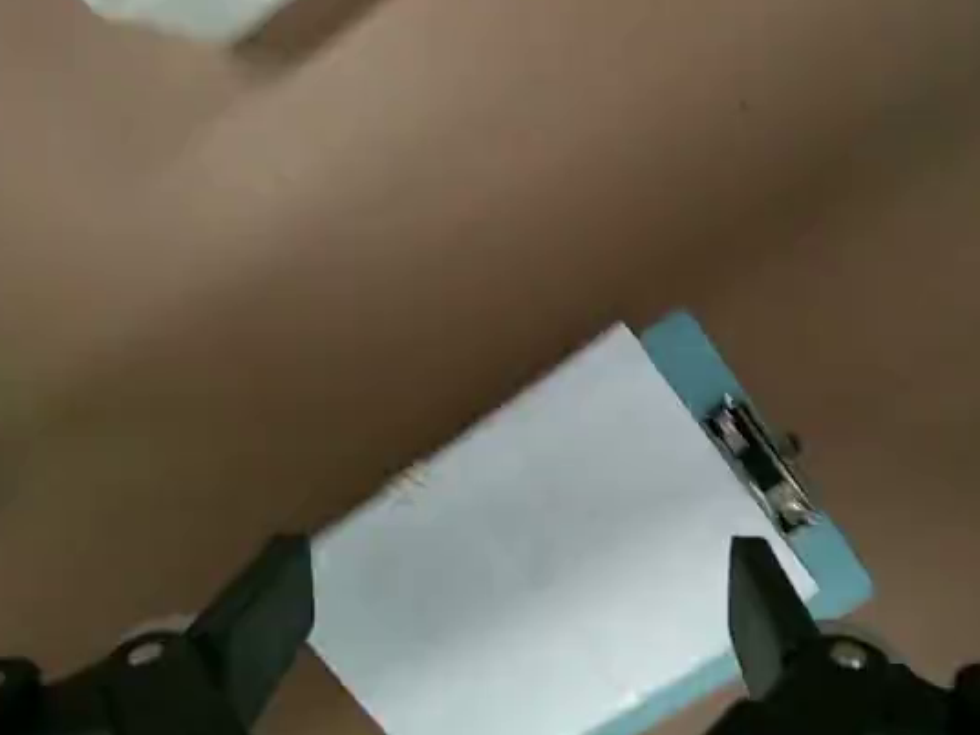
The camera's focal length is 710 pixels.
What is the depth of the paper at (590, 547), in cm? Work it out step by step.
Physical size ~ 29.7 cm
Edges: (366, 707), (719, 456)
Apparent size = sqrt((719 - 366)**2 + (707 - 456)**2) = 433 px
Depth = focal length * physical size / apparent size = 710 * 29.7 / 433 = 48.7 cm
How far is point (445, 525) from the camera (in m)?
0.464
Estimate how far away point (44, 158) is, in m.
0.457
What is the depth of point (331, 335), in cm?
45.7
